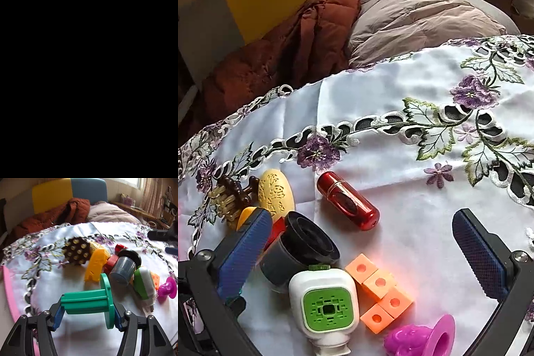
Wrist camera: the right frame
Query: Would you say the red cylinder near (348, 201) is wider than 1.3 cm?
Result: Yes
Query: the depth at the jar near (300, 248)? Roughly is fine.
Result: 15 cm
